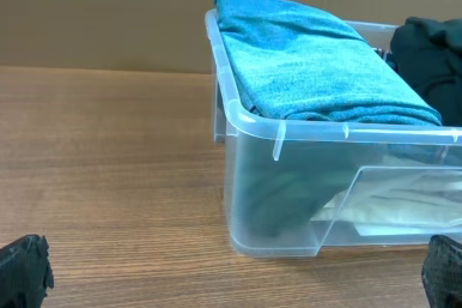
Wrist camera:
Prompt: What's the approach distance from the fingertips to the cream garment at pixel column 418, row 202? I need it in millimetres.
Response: 183

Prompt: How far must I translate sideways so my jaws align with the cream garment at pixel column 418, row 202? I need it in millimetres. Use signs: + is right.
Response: 146

